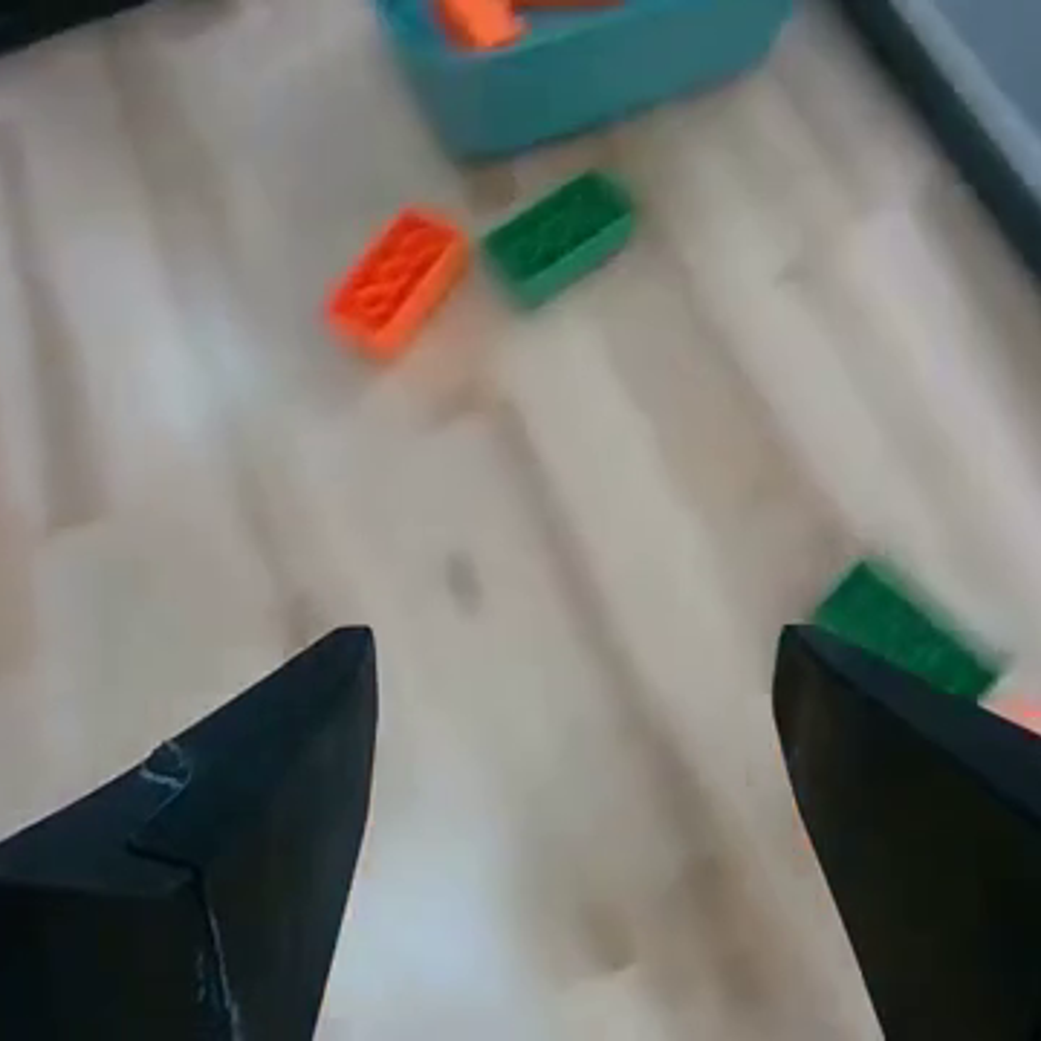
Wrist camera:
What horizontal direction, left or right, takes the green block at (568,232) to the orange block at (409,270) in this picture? left
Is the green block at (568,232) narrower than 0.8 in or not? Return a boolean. false
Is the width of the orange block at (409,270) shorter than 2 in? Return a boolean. true
